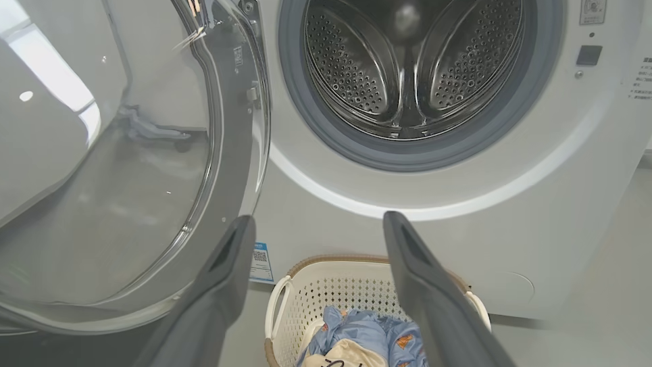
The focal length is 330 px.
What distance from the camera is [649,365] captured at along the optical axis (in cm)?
55.5

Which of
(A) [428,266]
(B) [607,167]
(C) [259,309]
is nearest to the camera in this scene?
(A) [428,266]

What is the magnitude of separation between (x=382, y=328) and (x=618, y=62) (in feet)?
1.655

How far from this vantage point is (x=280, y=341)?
48.6 centimetres

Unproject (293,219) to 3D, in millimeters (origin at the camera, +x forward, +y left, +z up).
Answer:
(584, 57, -63)

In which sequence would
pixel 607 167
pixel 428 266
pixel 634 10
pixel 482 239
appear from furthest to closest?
pixel 482 239 > pixel 607 167 > pixel 634 10 > pixel 428 266

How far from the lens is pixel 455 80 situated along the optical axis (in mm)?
725

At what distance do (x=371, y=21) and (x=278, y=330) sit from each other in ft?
1.989

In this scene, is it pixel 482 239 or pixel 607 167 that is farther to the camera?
pixel 482 239

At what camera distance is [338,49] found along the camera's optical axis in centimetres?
68.0

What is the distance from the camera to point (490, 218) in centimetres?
51.4

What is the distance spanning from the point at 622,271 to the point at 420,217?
0.559m

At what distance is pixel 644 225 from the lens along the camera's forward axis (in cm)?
86.9

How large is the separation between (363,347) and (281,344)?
0.125m

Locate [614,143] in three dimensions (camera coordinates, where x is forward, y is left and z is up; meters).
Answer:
(0.424, -0.364, 0.050)

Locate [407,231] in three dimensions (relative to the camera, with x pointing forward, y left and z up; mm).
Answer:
(99, -24, -14)

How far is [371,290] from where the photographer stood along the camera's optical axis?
609 mm

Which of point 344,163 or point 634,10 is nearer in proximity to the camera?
point 634,10

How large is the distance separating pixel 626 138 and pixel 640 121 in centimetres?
2.3

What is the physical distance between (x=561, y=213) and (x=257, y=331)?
1.785 feet

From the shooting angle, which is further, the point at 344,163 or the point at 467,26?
the point at 467,26

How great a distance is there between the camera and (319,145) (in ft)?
1.718

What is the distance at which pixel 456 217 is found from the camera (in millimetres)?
523
